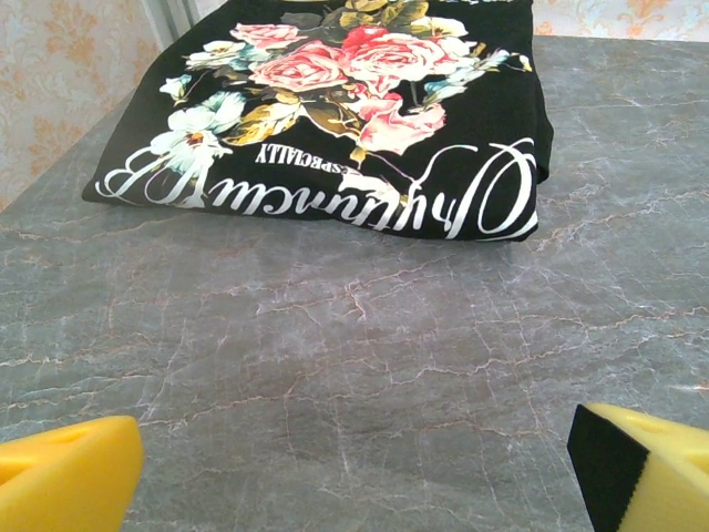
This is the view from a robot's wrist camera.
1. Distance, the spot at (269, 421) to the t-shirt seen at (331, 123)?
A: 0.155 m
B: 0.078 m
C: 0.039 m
A
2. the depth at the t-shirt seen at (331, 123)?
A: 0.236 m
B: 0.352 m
A
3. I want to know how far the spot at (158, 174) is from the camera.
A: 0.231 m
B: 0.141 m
A
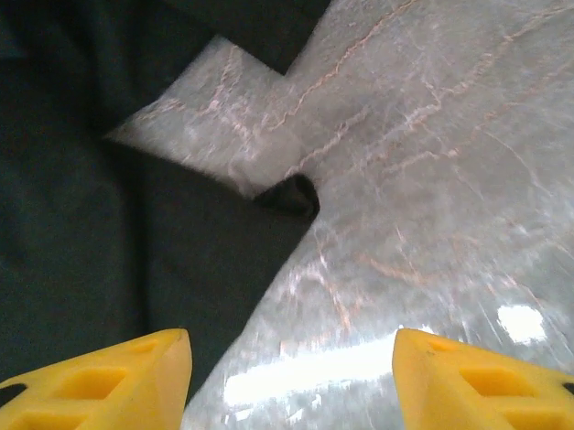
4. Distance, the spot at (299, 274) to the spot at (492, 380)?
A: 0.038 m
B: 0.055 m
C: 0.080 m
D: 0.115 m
C
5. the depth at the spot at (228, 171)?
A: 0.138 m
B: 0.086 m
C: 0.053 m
A
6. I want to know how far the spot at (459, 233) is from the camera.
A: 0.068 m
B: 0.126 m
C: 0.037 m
B
